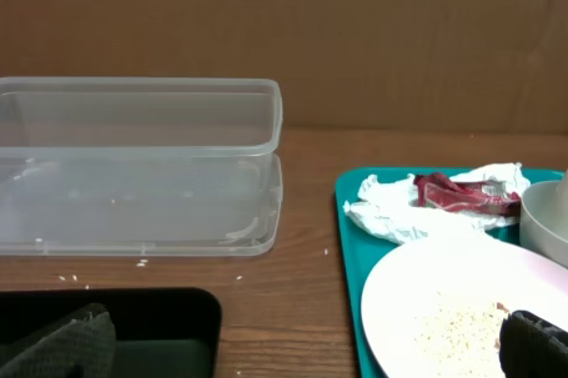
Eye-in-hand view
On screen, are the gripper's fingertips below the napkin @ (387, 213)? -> Yes.
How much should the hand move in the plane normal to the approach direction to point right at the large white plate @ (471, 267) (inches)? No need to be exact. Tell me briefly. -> You'd move 5 in right and 5 in down.
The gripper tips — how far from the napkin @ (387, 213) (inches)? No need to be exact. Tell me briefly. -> The fingertips are 11 in from the napkin @ (387, 213).
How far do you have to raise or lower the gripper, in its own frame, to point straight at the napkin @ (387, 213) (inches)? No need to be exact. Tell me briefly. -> It's 5 in down in the gripper's frame.
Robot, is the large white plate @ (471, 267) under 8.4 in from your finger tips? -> no
